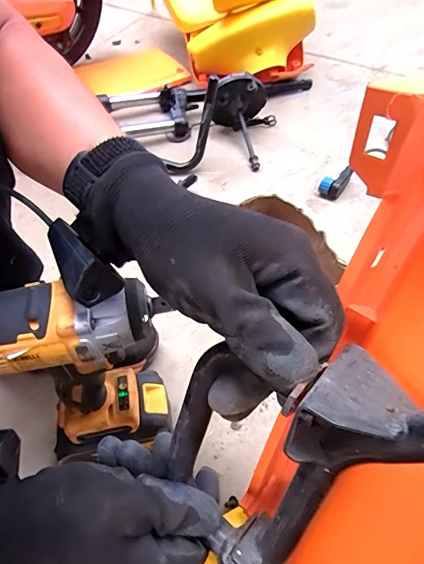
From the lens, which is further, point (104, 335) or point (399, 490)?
point (104, 335)

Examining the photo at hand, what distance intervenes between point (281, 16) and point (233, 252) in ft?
3.037

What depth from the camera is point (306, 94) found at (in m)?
0.958

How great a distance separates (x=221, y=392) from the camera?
7.86 inches

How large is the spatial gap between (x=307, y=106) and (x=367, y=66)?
26.4cm

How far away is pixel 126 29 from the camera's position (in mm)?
1377

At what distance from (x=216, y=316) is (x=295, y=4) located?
98.0 centimetres

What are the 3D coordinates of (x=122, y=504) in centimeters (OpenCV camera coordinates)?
(-4.9, 12.2, 21.7)

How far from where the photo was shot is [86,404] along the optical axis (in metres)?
0.370

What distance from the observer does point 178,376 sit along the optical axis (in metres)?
0.519

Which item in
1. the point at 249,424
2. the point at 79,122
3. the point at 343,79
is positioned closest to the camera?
the point at 79,122

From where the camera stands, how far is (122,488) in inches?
8.80

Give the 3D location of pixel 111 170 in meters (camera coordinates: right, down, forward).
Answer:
(-0.056, -0.062, 0.218)

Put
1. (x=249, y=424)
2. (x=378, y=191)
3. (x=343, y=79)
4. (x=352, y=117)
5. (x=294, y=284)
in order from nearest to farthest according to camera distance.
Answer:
(x=378, y=191)
(x=294, y=284)
(x=249, y=424)
(x=352, y=117)
(x=343, y=79)

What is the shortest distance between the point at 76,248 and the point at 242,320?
0.129m

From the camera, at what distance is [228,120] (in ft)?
2.809

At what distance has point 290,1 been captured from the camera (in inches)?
35.46

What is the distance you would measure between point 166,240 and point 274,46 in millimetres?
893

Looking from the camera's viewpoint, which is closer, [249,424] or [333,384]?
[333,384]

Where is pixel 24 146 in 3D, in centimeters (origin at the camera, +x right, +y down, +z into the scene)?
(-12.9, -9.4, 27.1)

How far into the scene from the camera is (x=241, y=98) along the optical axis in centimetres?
81.8

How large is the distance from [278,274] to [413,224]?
0.079 m

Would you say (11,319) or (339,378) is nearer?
(339,378)
